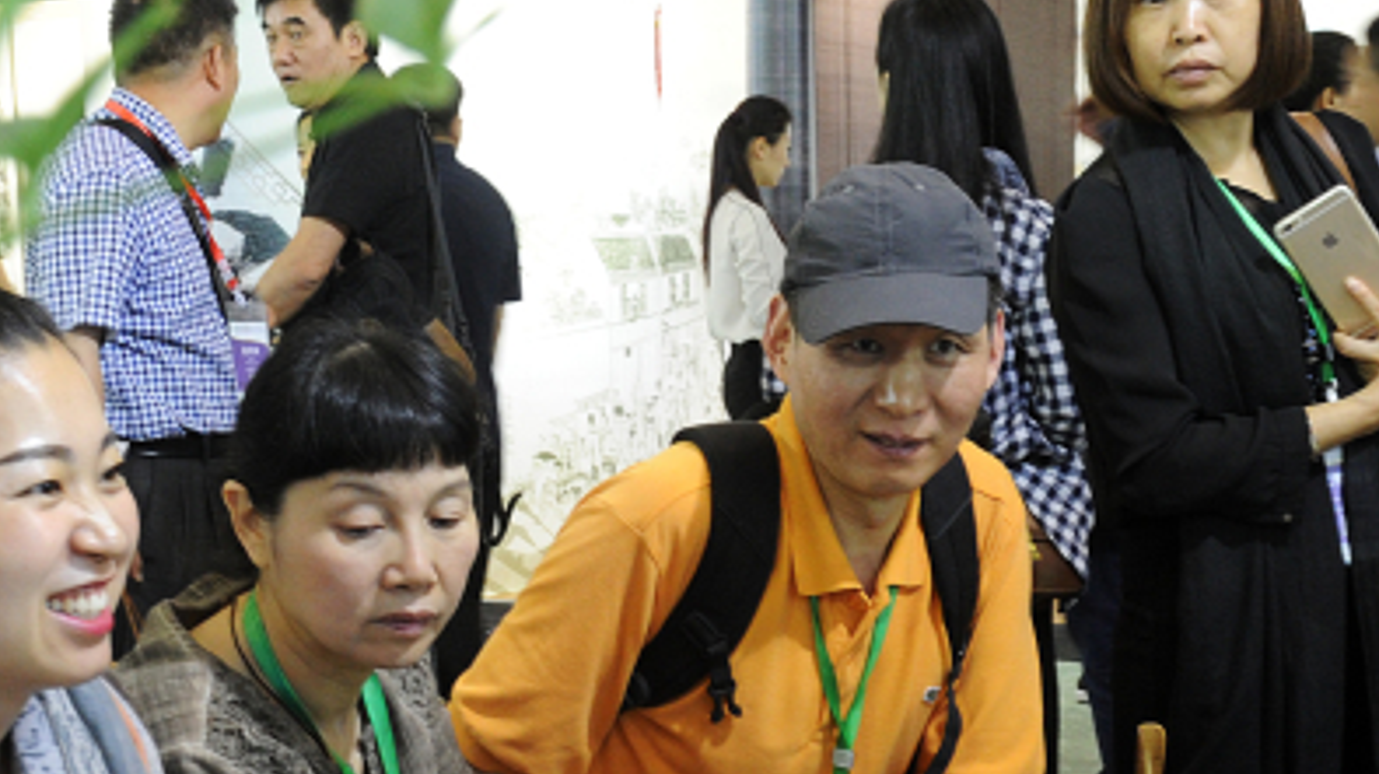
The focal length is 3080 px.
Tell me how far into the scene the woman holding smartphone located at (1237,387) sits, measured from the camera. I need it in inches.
I'd say 111 in.
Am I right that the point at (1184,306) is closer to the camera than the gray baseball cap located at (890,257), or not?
No
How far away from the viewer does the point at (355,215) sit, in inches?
Somewhere near 157 in.
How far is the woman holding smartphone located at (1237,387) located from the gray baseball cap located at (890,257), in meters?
Somewhere around 0.55 m.
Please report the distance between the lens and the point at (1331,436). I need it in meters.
That's 2.79 m.
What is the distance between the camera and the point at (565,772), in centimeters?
Close to 250 cm.
